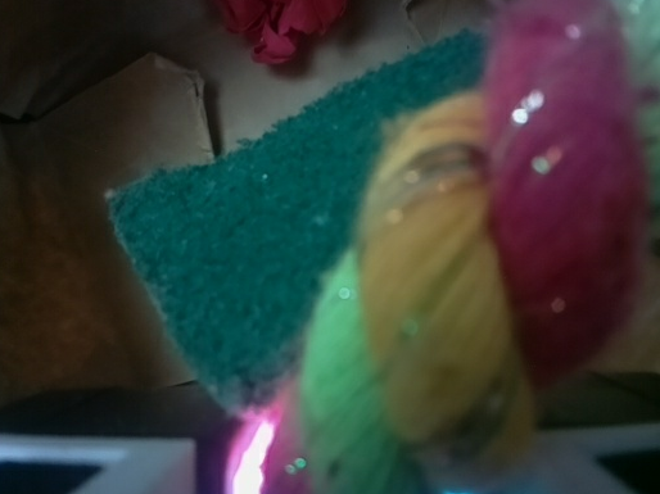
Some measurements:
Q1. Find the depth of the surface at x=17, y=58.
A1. About 0.178 metres

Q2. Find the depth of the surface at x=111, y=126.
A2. About 0.209 metres

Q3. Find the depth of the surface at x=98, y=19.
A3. About 0.187 metres

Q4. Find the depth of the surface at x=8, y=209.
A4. About 0.193 metres

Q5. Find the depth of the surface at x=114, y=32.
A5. About 0.194 metres

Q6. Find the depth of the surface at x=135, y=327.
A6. About 0.217 metres

